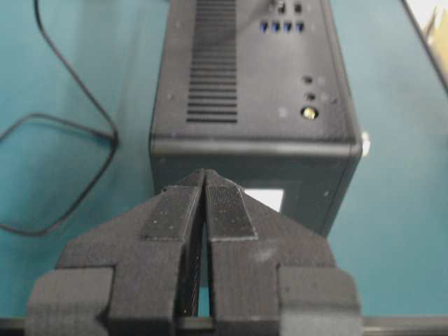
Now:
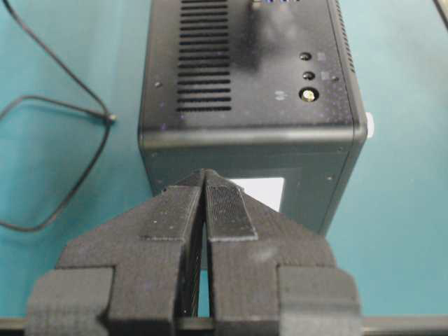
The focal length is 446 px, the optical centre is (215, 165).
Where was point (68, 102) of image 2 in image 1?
[76, 122]
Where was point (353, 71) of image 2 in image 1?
[350, 96]
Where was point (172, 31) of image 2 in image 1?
[185, 51]
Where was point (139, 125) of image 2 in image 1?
[151, 132]
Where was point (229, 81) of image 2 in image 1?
[237, 97]
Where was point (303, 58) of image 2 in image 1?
[305, 81]
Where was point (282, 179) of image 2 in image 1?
[282, 191]
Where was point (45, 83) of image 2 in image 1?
[55, 103]
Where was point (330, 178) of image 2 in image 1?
[326, 193]
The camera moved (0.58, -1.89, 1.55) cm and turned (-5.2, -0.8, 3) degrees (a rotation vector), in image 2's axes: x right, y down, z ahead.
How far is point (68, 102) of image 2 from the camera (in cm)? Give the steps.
In image 1: (76, 122)
Lens distortion: small
Corrected for the turn = (76, 122) rotated by (5.2, 0.8, -3) degrees = (78, 88)
Disparity in y = 88 - 102 = -14 px
Pixels from centre = 88 - 165 = -77 px
Depth = (focal length · move down - pixels from centre · move ahead) / disparity = (446 · (-1.89) - (-77) · 1.55) / (-14) = (-842.94 - (-119.35)) / (-14) = -723.59 / (-14) = 51.7 cm
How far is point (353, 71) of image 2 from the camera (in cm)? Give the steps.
In image 1: (350, 96)
Lens distortion: small
Corrected for the turn = (350, 96) rotated by (5.2, 0.8, -3) degrees = (355, 46)
Disparity in y = 46 - 71 = -25 px
Pixels from centre = 46 - 165 = -119 px
Depth = (focal length · move down - pixels from centre · move ahead) / disparity = (446 · (-1.89) - (-119) · 1.55) / (-25) = (-842.94 - (-184.45)) / (-25) = -658.49 / (-25) = 26.3 cm
